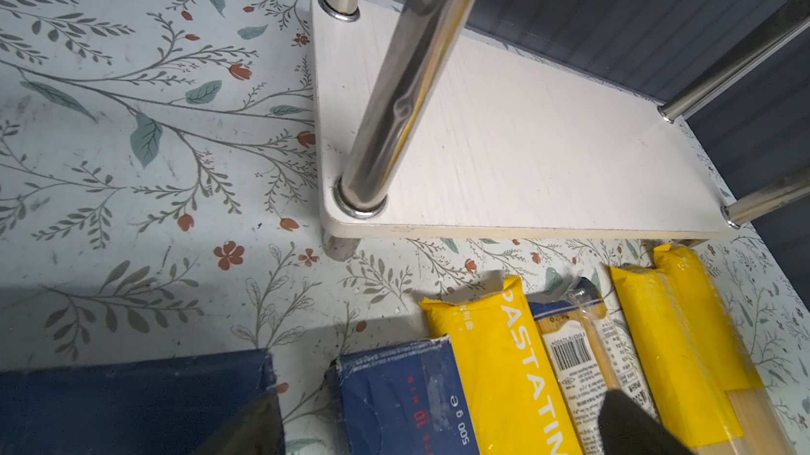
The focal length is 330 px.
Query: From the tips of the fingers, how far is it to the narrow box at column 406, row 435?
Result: 8.8 centimeters
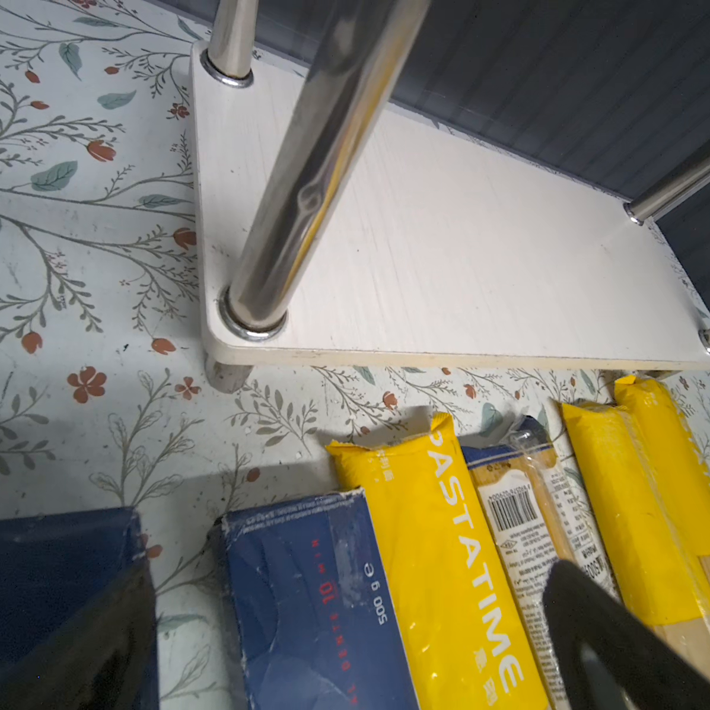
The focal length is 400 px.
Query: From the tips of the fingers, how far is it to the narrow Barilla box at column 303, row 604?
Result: 8.2 centimeters
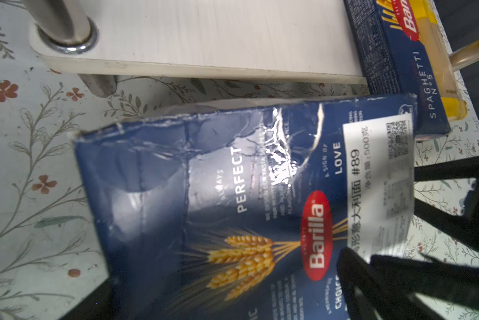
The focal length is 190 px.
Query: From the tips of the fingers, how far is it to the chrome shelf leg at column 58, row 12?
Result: 15.5 centimeters
